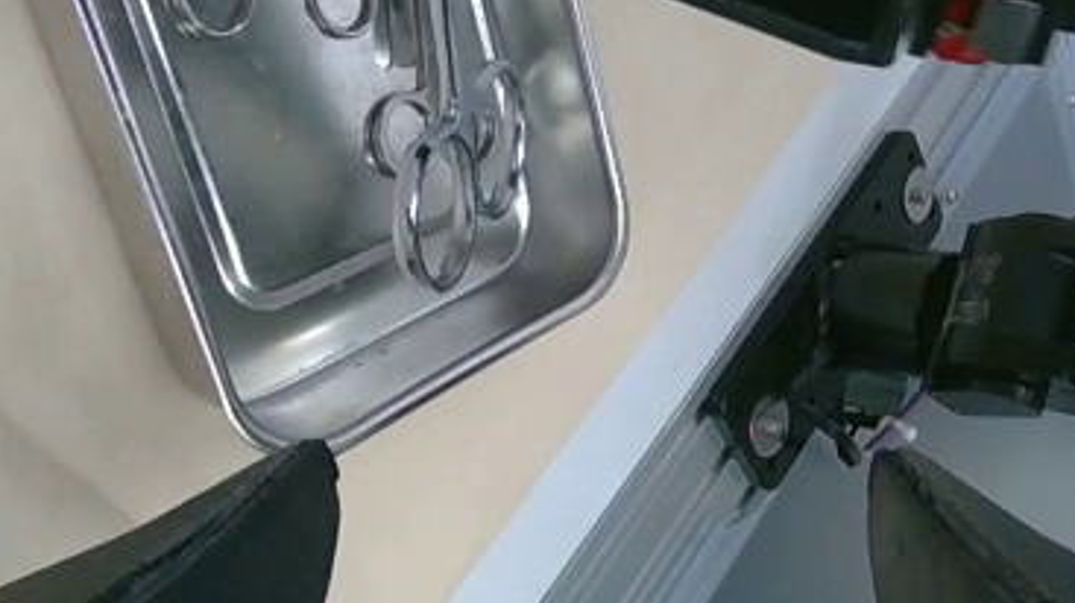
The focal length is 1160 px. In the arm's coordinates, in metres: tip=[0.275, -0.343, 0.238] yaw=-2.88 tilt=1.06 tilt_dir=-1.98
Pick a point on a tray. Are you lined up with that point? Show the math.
Tray: pixel (250, 206)
Going straight down, the gripper lands at: (6, 322)
Error right in the image ≈ 0.069 m
Error up in the image ≈ 0.029 m
Image right, in the arm's axes = (cos(yaw), sin(yaw)) = (cos(-2.88), sin(-2.88)) = (-0.966, -0.259)
Image up, in the arm's axes = (-sin(yaw), cos(yaw)) = (0.259, -0.966)
Move = error right · image right + error up · image up = 0.069 · (-0.966, -0.259) + 0.029 · (0.259, -0.966) = (-0.059, -0.046) m
Target = tip + move = (0.275, -0.343) + (-0.059, -0.046) = (0.216, -0.389) m
Length of the move = √((-0.059)² + (-0.046)²) = 0.075 m
Lined up (within 0.02 m)? 0.075 ≥ 0.02, so no
